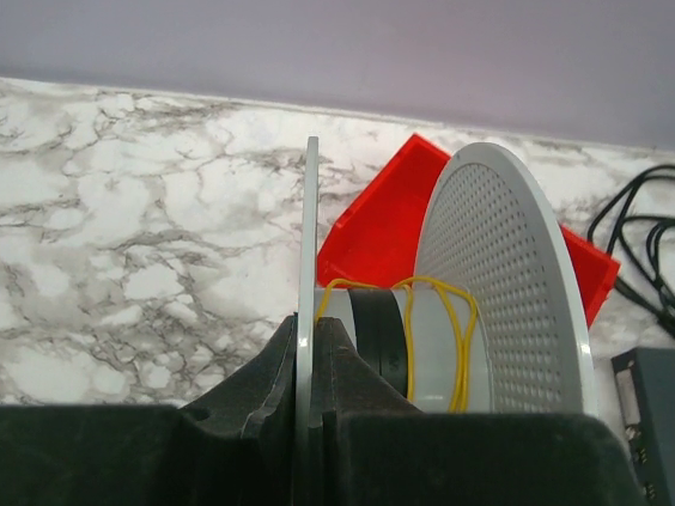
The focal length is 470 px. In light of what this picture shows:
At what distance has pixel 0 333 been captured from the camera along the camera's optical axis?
0.443 metres

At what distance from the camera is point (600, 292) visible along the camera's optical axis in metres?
0.432

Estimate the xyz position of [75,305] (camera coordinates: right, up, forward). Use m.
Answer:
(-0.262, -0.053, 0.462)

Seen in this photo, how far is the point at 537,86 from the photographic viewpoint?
0.558 metres

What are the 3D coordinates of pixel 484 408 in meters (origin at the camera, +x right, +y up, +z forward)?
(0.049, -0.052, 0.154)

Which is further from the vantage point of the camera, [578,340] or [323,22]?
[323,22]

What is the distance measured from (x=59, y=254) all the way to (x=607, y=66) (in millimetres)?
629

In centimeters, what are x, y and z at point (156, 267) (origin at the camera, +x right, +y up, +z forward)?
(-19.0, -1.5, 48.7)

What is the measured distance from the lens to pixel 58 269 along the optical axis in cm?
47.7

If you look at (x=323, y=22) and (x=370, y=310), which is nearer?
(x=370, y=310)

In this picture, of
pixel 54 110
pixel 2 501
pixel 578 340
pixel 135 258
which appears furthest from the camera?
pixel 54 110

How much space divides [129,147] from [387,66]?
1.035ft

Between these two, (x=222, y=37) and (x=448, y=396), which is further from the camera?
(x=222, y=37)

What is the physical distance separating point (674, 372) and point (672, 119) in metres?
0.330

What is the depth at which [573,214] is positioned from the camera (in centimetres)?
56.4

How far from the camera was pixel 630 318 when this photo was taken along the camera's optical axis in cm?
50.8

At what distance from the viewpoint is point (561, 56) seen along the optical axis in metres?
0.520

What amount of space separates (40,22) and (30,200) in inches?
7.86

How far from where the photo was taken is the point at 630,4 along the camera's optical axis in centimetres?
46.3

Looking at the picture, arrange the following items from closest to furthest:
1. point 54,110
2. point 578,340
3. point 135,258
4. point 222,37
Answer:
1. point 578,340
2. point 135,258
3. point 222,37
4. point 54,110

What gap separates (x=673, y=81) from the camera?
53.8 centimetres

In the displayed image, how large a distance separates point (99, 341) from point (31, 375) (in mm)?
65

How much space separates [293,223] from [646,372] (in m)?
0.382
